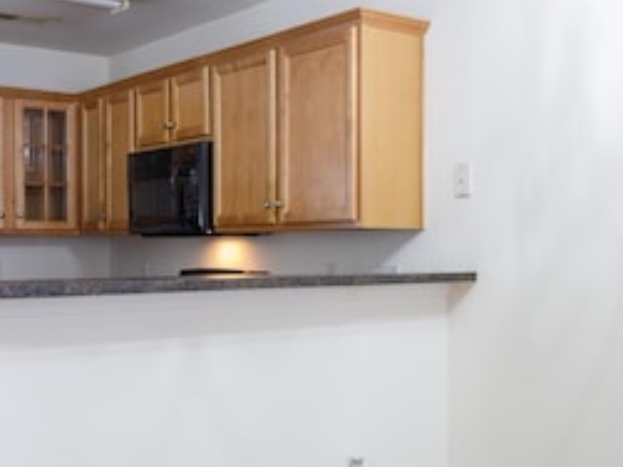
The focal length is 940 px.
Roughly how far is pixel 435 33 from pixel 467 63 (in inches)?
8.7

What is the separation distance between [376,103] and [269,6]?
1.27 meters

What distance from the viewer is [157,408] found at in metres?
2.74

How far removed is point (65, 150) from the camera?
5.47m

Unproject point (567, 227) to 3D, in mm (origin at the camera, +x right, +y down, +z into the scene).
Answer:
(834, -21, 2967)

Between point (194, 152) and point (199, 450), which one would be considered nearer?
point (199, 450)

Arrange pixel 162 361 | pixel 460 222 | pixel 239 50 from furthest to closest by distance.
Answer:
pixel 239 50
pixel 460 222
pixel 162 361

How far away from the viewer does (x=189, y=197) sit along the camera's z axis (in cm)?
435

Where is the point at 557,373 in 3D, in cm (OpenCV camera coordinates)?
(82, 46, 302)

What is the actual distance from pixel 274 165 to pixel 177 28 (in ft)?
5.30

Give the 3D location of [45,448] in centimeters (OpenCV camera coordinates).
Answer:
(-68, 56, 256)

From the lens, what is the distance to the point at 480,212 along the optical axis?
3.32 meters

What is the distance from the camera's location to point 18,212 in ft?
17.4

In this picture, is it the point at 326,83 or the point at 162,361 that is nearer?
the point at 162,361

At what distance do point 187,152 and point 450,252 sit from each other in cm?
148

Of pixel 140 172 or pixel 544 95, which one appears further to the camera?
pixel 140 172

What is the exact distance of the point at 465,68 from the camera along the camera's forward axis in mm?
3379

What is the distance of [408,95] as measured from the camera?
3.53m

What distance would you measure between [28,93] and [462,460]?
128 inches

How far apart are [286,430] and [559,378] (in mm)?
904

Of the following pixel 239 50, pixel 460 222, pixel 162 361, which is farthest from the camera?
pixel 239 50

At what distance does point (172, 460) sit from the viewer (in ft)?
9.08

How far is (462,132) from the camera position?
11.1ft
